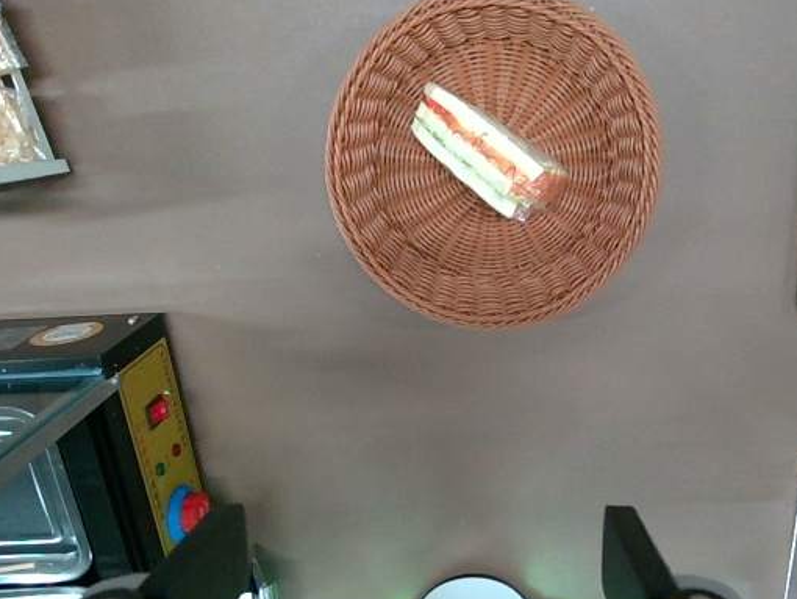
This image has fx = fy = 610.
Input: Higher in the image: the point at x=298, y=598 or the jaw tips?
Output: the jaw tips
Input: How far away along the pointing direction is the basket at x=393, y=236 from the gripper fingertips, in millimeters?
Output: 437
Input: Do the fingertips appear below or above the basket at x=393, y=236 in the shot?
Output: below
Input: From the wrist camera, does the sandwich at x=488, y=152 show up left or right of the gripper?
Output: right
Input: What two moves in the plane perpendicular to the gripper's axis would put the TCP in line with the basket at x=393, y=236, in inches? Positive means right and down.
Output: [-2.5, -2.4]
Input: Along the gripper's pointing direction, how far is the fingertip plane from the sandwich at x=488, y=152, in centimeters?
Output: 33.9
